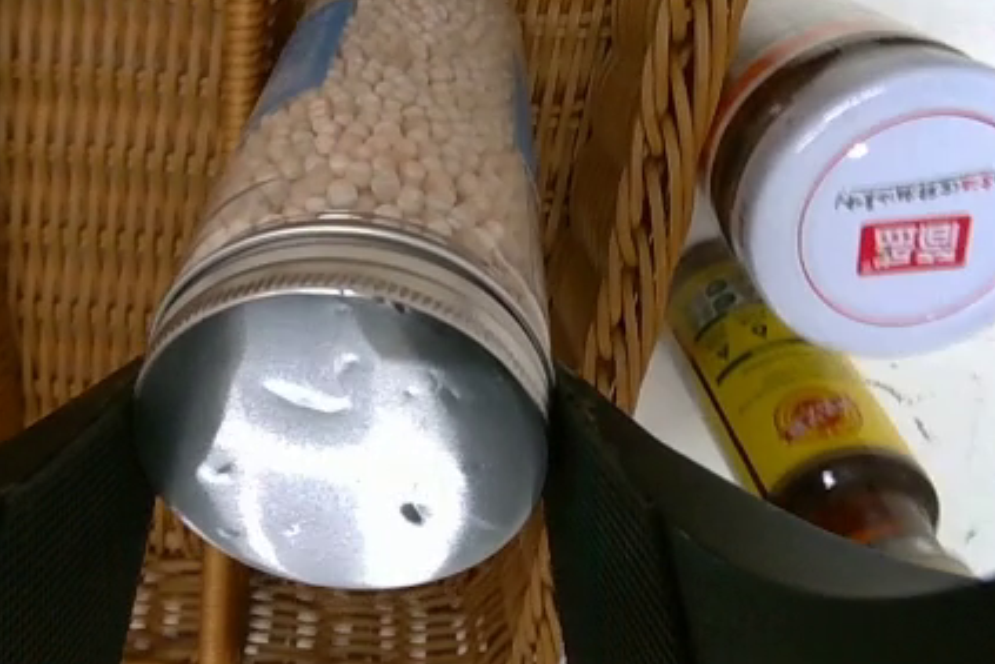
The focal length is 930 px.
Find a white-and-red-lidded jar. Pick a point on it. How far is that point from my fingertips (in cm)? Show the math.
Where the fingertips would meet: pixel (352, 383), depth ~ 14.9 cm
White-and-red-lidded jar: pixel (895, 184), depth ~ 17.2 cm
Ahead = object depth - fingertip depth = 17.2 - 14.9 = 2.3 cm
Right of the fingertips ~ 10.1 cm
Down from the fingertips ~ -3.5 cm
Straight-line distance = sqrt(ahead**2 + right**2 + down**2) = sqrt(2.3**2 + 10.1**2 + (-3.5)**2) = 10.9 cm
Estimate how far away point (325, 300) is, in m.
0.109
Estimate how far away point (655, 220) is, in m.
0.213
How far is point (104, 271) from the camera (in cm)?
28.8
